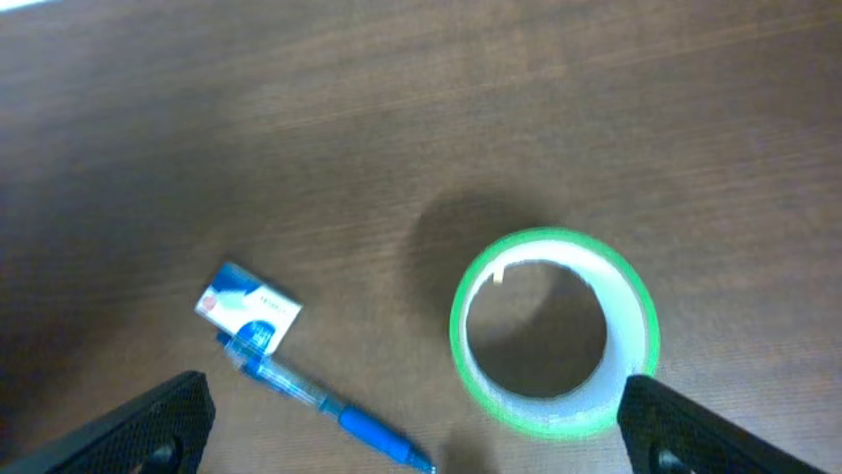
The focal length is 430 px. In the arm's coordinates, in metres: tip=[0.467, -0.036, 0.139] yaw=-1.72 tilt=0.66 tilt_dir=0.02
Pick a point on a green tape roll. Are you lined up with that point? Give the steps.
Green tape roll: at (546, 411)
Spot straight below the gripper: (450, 356)
Gap right in the image ~ 0.046 m
Gap up in the image ~ -0.022 m
Image right, in the arm's axes = (cos(yaw), sin(yaw)) = (cos(-1.72), sin(-1.72)) = (-0.149, -0.989)
Image up, in the arm's axes = (-sin(yaw), cos(yaw)) = (0.989, -0.149)
Move = gap right * image right + gap up * image up = 0.046 * (-0.149, -0.989) + (-0.022) * (0.989, -0.149) = (-0.029, -0.042) m
New position = tip + move = (0.467, -0.036) + (-0.029, -0.042) = (0.438, -0.078) m
Distance to move = sqrt((-0.029)**2 + (-0.042)**2) = 0.051 m
Lined up (within 0.02 m)? 0.051 >= 0.02, so no
